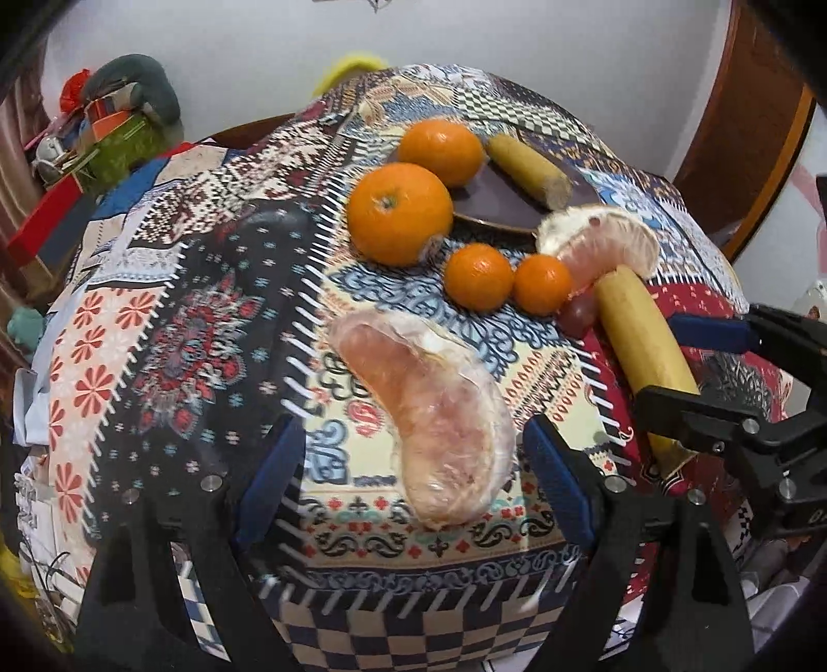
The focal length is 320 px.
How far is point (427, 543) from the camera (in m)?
0.096
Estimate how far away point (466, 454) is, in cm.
10.4
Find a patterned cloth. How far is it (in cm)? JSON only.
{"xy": [208, 321], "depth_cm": 14.8}
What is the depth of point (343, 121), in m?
0.344
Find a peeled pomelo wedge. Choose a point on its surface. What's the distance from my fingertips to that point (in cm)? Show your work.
Where the fingertips would meet: at (413, 416), depth ≈ 13.1 cm
Peeled pomelo wedge: at (431, 412), depth ≈ 11.5 cm
Forward = object depth − fingertip depth = 11.5 − 13.1 = -1.6 cm
Right of the fingertips ≈ 0.7 cm
Down from the fingertips ≈ -0.5 cm
Distance = √(forward² + right² + down²) = √((-1.6)² + 0.7² + (-0.5)²) = 1.8 cm
